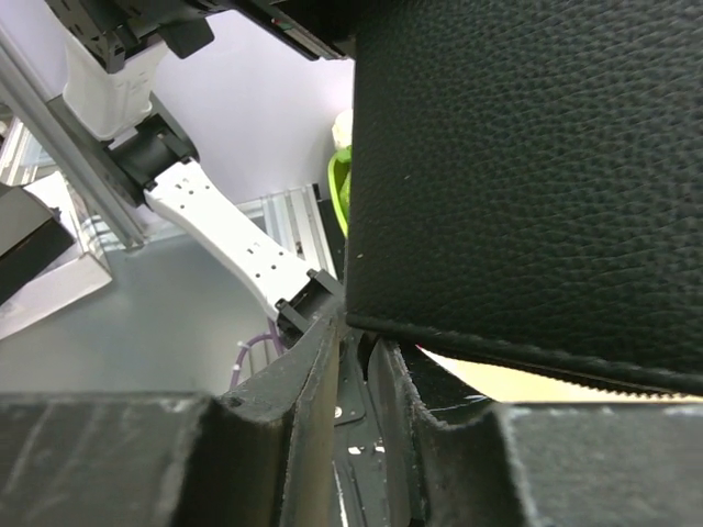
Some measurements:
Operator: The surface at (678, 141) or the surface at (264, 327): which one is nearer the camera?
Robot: surface at (678, 141)
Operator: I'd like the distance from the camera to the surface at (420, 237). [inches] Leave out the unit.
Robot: 4.0
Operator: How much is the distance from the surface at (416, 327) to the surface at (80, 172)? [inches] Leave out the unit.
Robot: 23.9
